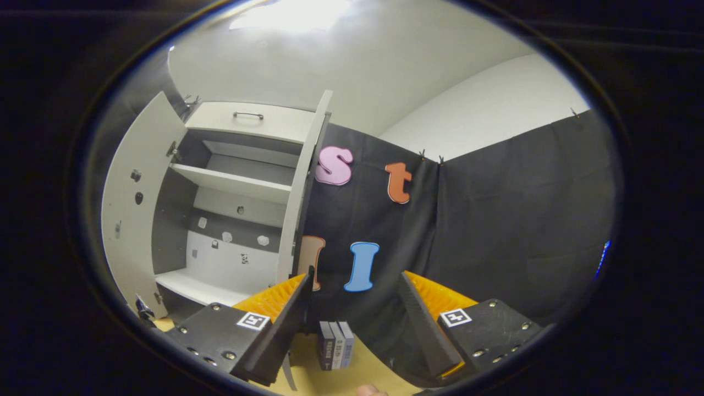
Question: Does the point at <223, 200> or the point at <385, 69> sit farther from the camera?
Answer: point at <385, 69>

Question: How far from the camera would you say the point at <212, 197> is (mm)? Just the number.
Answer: 600

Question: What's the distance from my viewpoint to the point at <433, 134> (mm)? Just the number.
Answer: 1309

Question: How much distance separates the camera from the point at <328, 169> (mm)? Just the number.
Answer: 868

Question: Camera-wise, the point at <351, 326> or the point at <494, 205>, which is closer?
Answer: point at <494, 205>

